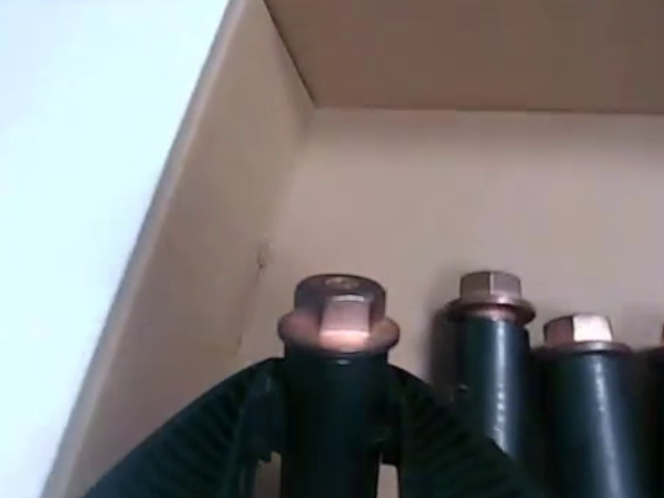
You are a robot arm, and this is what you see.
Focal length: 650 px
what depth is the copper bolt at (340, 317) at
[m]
0.116 m.
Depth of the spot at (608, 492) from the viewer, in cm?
12.4 cm.
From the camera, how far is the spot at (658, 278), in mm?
160 mm.
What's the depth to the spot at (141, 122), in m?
0.238 m.
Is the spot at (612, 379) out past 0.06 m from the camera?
Yes.
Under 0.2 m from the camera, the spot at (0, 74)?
No.
